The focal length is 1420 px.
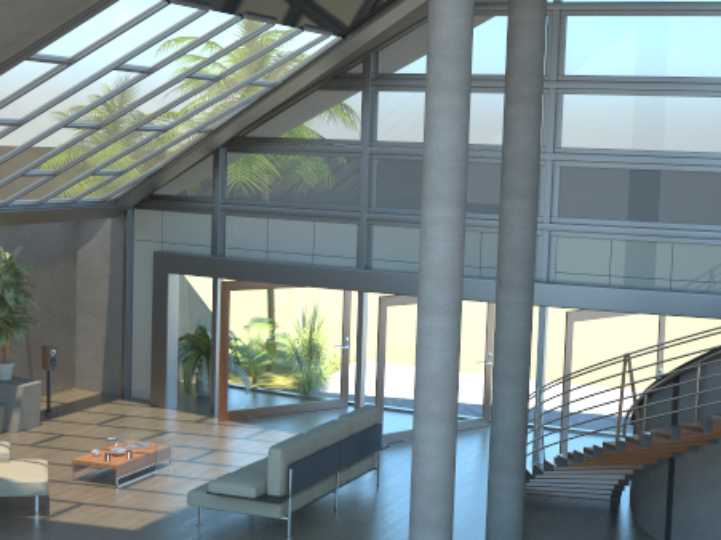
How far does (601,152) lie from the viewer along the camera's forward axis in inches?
693

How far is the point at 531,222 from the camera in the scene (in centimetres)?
1398

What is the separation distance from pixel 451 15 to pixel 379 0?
198 inches

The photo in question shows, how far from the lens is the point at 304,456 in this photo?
47.4ft

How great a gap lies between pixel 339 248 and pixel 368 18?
351 cm

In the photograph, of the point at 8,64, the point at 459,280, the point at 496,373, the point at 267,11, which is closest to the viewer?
the point at 459,280

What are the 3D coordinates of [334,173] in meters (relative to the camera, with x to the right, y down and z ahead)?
(-0.35, -1.31, 19.20)

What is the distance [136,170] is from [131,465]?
478cm

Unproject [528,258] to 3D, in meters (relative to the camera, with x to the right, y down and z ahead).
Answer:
(1.66, -0.12, 14.00)

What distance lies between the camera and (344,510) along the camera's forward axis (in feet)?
50.1

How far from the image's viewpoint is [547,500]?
15.9 metres

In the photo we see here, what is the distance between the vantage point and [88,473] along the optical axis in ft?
54.2

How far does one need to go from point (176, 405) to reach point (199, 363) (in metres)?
1.14

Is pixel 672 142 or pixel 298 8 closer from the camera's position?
pixel 298 8

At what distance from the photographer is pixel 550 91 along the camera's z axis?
58.2 feet

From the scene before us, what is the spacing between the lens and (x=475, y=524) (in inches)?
584

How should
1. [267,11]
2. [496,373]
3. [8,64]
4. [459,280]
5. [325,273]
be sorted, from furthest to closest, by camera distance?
1. [325,273]
2. [267,11]
3. [496,373]
4. [8,64]
5. [459,280]

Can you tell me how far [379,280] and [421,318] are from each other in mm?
6721

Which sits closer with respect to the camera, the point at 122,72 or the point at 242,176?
the point at 122,72

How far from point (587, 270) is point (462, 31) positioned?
6733 mm

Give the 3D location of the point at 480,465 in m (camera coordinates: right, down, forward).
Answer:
(1.49, 2.44, 17.60)

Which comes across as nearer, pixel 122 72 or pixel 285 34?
pixel 122 72

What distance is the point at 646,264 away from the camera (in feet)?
57.5
